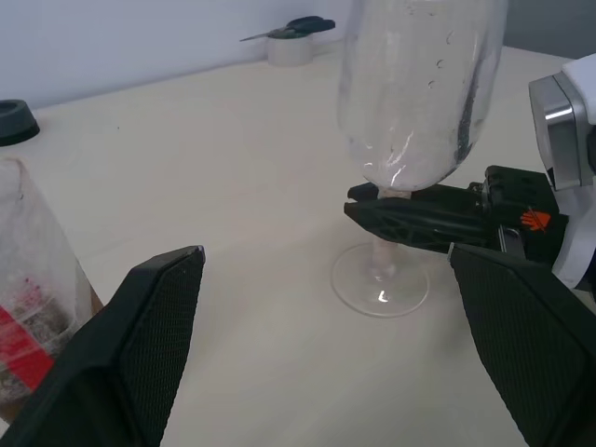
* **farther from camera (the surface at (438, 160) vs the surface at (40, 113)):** the surface at (40, 113)
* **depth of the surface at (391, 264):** 10.4 in
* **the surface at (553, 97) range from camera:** 5.4 in
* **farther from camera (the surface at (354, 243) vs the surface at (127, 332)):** the surface at (354, 243)
